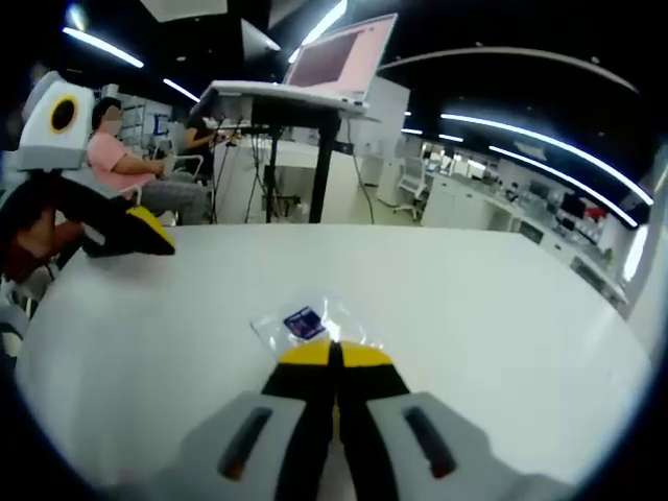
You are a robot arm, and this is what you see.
Q1. Distance from camera to point column 509, row 172: does it exceed 2.7 m?
A) No B) Yes
A1. B

Q2. Could you check which is nearer to the camera, point column 227, row 243 or point column 182, row 108?
A) point column 227, row 243 B) point column 182, row 108
A2. A

Q3. Does point column 483, row 138 lie farther from the camera than point column 334, row 258?
A) No B) Yes
A3. B

